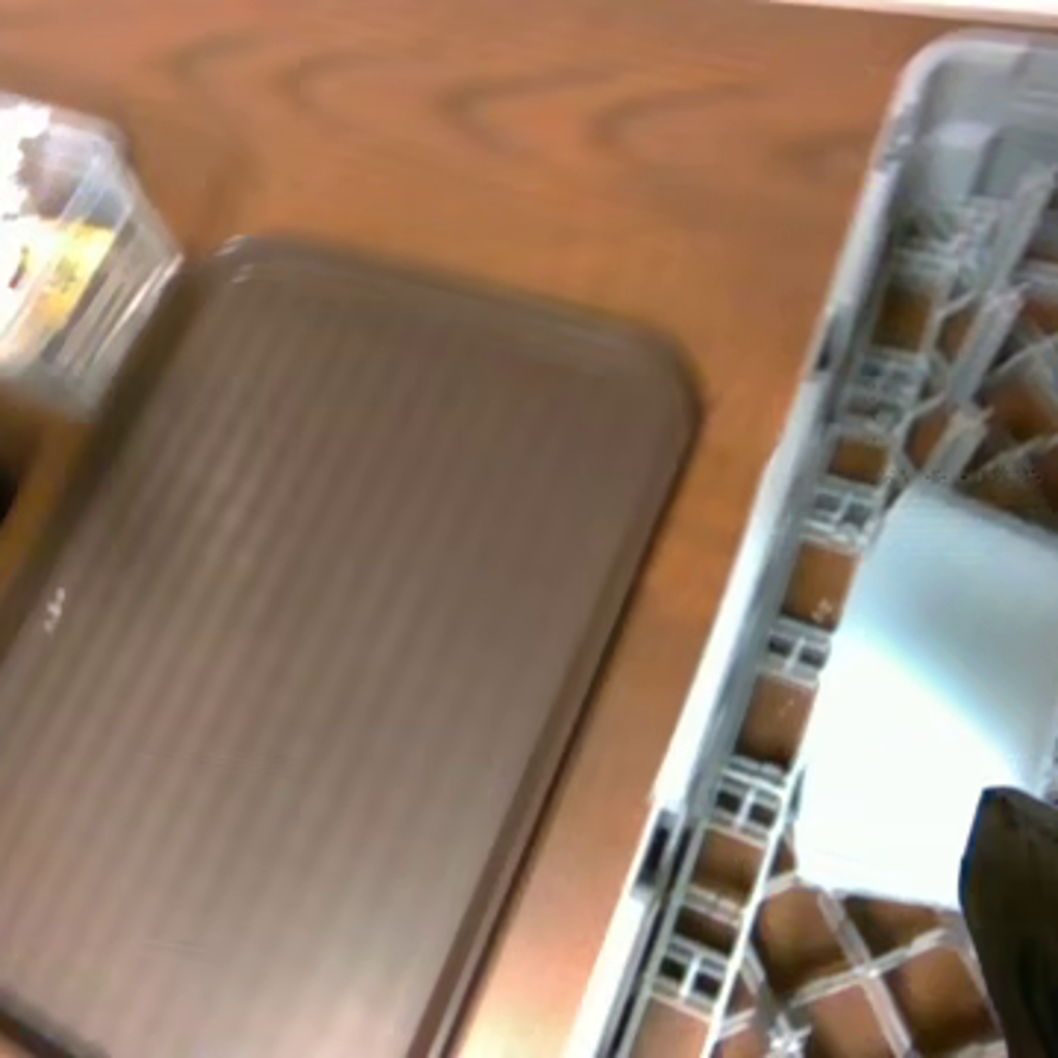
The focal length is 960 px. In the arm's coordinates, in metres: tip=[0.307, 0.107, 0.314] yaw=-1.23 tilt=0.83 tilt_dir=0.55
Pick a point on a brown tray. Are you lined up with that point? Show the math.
Brown tray: at (248, 768)
Spot straight below the gripper: (641, 892)
Offset right in the picture ≈ -0.182 m
Offset up in the picture ≈ 0.054 m
Picture right, in the arm's axes = (cos(yaw), sin(yaw)) = (cos(-1.23), sin(-1.23)) = (0.334, -0.942)
Picture up, in the arm's axes = (-sin(yaw), cos(yaw)) = (0.942, 0.334)
Move = offset right · picture right + offset up · picture up = -0.182 · (0.334, -0.942) + 0.054 · (0.942, 0.334) = (-0.010, 0.189) m
Goal = tip + move = (0.307, 0.107) + (-0.010, 0.189) = (0.297, 0.296) m
Distance to move = √((-0.010)² + 0.189²) = 0.189 m
Lined up (within 0.02 m)? 0.189 ≥ 0.02, so no
